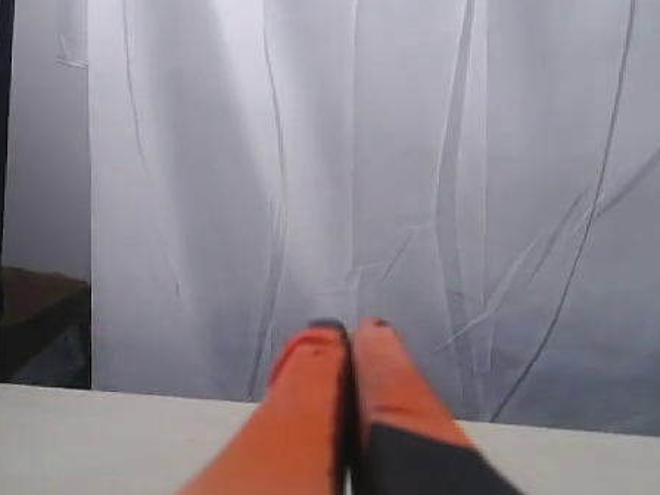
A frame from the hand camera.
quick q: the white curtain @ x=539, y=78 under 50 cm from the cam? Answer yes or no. No
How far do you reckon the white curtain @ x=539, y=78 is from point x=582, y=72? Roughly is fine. Somewhere around 4 cm.
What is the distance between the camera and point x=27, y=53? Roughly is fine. Estimated at 86 cm.
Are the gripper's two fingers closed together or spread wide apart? The gripper's fingers are closed together.
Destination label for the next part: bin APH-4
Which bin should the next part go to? The next part should go to bin APH-4.
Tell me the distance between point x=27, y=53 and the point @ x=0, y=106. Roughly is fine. About 11 cm.
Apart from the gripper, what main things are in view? White curtain-like sheet, pale tabletop, brown object at left
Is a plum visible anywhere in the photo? No, there is no plum in view.
